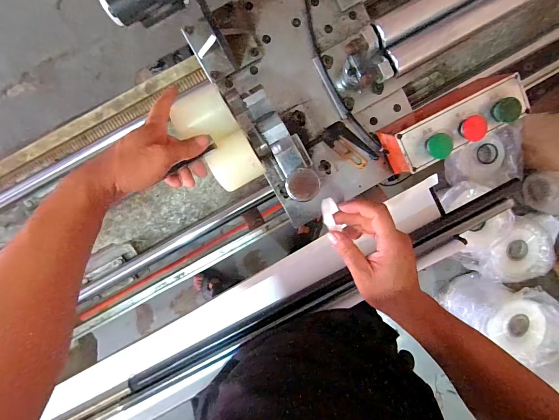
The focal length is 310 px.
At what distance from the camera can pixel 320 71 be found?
534 millimetres

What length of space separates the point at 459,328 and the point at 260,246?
3.731 feet

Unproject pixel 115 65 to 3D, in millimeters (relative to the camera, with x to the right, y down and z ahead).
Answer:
(-667, -598, 1307)

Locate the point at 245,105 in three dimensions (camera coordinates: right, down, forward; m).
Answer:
(-0.044, -0.145, 0.422)

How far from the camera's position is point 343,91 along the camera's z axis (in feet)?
1.78

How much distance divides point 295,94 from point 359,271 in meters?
0.35

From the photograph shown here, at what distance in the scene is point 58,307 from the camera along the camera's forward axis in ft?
1.03

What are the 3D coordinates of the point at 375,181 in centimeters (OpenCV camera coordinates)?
(18.7, -5.6, 58.2)

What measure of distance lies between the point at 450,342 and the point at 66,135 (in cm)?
77.8

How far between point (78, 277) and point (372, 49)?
0.45m

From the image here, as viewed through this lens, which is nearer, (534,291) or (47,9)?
(534,291)

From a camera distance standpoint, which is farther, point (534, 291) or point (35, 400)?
point (534, 291)

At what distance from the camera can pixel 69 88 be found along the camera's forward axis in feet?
4.36

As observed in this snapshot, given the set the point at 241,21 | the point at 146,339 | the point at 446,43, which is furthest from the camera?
the point at 146,339

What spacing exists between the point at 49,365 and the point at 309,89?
50.2cm

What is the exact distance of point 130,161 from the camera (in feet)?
1.13

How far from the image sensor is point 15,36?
1363 millimetres

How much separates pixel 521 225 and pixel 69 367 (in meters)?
1.58

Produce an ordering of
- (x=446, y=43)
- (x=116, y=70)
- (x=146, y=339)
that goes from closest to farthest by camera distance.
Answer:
(x=446, y=43) → (x=146, y=339) → (x=116, y=70)

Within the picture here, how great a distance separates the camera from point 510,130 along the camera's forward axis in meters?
1.35

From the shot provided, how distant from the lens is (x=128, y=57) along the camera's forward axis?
4.226 ft

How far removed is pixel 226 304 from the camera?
657 mm

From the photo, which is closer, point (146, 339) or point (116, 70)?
point (146, 339)
